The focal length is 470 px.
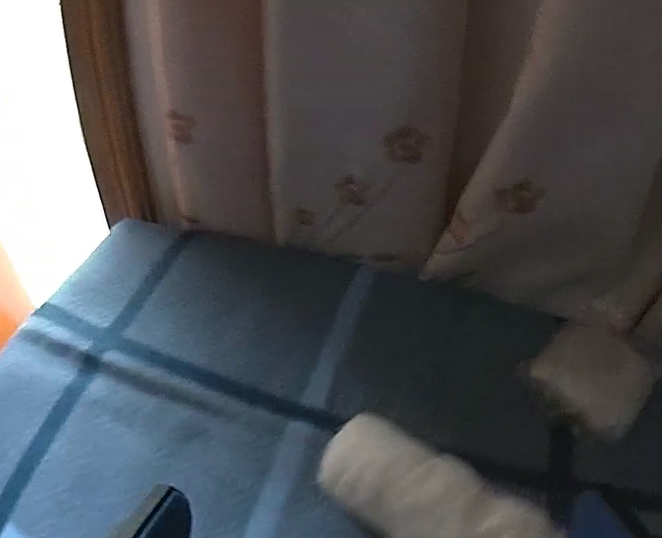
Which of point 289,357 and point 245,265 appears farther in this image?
point 245,265

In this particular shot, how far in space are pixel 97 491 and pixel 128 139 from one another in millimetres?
216

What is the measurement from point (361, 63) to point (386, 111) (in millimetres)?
23

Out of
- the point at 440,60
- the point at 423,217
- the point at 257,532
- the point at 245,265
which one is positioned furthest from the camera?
the point at 245,265

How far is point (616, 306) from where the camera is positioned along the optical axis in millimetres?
200

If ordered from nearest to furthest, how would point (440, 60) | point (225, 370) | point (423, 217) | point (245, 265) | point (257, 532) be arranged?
point (257, 532) → point (440, 60) → point (225, 370) → point (423, 217) → point (245, 265)

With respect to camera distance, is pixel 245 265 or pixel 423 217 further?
pixel 245 265

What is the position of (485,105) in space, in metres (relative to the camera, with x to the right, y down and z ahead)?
(0.057, -0.065, 0.167)

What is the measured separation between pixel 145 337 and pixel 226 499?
87 mm

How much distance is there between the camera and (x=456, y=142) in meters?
0.182

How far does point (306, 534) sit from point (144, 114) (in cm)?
25.0

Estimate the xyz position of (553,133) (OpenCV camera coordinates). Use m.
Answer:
(0.075, -0.050, 0.146)

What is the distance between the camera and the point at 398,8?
14.6cm

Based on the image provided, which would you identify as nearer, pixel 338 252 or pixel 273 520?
pixel 273 520

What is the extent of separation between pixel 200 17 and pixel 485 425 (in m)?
0.195

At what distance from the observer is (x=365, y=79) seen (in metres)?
0.169

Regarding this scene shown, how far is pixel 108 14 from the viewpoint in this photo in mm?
225

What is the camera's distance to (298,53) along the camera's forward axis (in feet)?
0.543

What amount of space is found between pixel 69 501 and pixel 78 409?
0.136 feet

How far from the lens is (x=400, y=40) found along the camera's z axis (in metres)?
0.155

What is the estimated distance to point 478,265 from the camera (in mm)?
205

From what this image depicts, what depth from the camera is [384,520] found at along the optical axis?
4.86 inches

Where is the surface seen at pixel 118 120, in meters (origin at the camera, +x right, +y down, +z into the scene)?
(-0.136, -0.099, 0.268)
